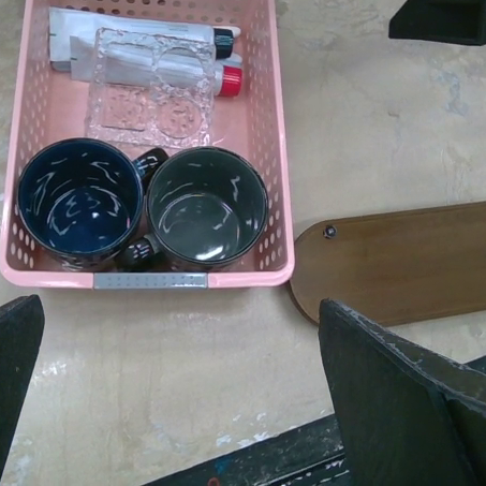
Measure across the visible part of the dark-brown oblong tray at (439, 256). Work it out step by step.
True size ≈ 10.0 cm
Edges: (433, 207), (446, 315)
Apparent size = √((446 − 433)² + (315 − 207)²) = 109 px
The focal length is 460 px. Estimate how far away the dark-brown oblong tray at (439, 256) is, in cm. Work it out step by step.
Distance = focal length × true size / apparent size = 460 × 10.0 / 109 = 42.2 cm
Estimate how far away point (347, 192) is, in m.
0.457
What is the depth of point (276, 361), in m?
0.402
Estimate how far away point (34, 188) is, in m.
0.338
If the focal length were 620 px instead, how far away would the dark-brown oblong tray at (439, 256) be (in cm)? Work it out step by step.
Distance = focal length × true size / apparent size = 620 × 10.0 / 109 = 56.9 cm
